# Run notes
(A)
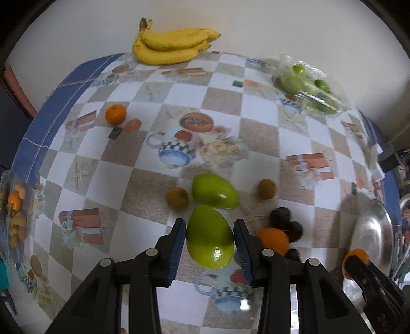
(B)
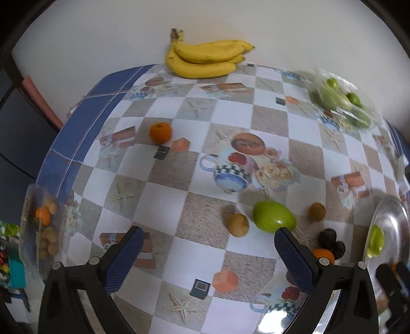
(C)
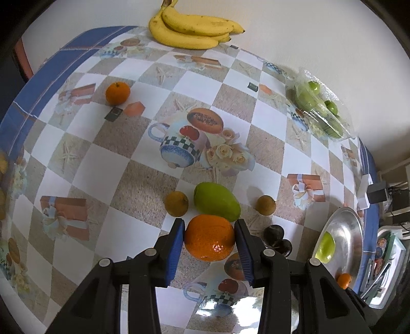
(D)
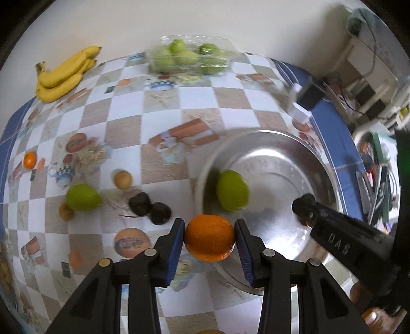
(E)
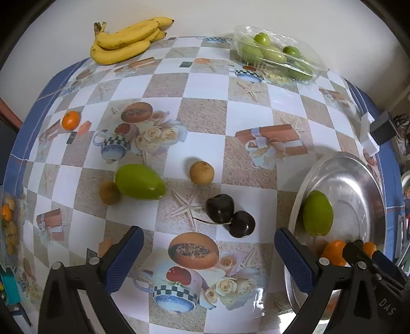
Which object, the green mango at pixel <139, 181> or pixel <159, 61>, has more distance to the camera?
pixel <159, 61>
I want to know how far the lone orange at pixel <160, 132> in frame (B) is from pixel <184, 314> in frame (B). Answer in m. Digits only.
0.260
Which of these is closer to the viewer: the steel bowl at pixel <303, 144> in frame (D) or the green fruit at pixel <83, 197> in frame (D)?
green fruit
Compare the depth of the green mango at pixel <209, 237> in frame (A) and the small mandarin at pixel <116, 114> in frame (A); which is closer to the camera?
green mango
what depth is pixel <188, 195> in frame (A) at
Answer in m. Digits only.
0.192
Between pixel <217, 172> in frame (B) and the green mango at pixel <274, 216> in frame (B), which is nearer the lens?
green mango at pixel <274, 216> in frame (B)
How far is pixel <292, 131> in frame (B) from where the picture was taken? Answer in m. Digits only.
0.233
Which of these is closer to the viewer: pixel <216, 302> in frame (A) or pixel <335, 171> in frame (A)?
pixel <216, 302> in frame (A)
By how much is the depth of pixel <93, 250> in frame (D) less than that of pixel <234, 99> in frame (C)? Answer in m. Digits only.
0.075
